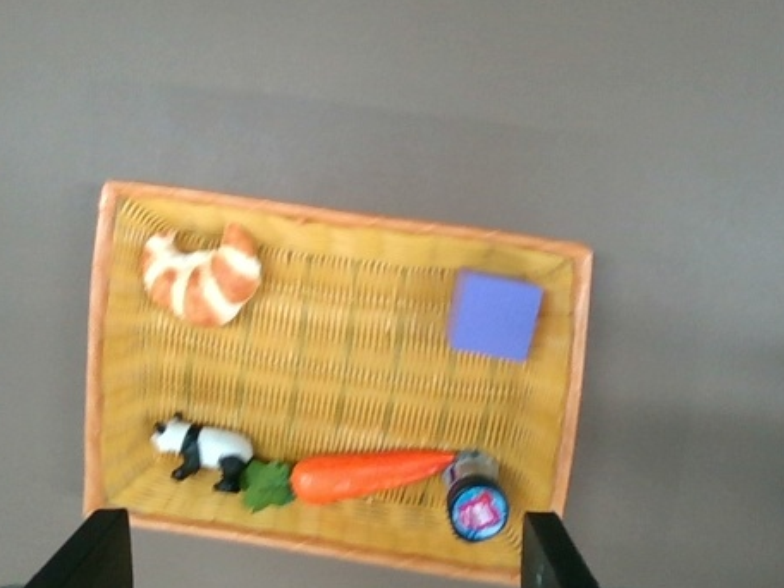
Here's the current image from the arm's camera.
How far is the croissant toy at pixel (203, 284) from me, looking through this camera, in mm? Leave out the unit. 548
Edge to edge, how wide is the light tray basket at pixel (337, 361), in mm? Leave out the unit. 281
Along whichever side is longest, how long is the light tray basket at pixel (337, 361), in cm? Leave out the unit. 39.8
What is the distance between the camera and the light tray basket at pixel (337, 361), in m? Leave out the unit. 0.595
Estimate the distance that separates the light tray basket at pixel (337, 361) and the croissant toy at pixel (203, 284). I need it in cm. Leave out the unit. 13.6
